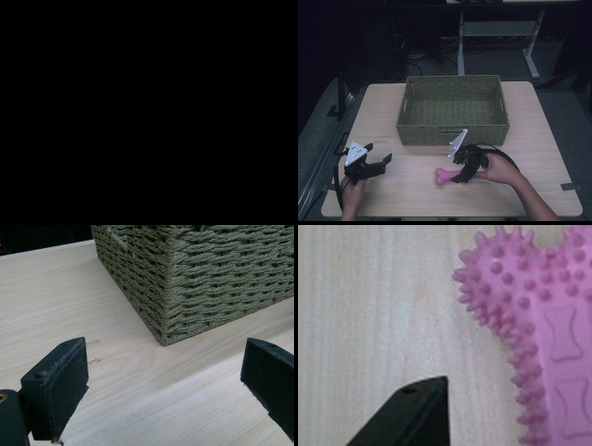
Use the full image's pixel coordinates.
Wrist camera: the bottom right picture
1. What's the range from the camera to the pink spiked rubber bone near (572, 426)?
That's 4.4 inches.
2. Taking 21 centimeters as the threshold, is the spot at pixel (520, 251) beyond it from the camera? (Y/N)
N.
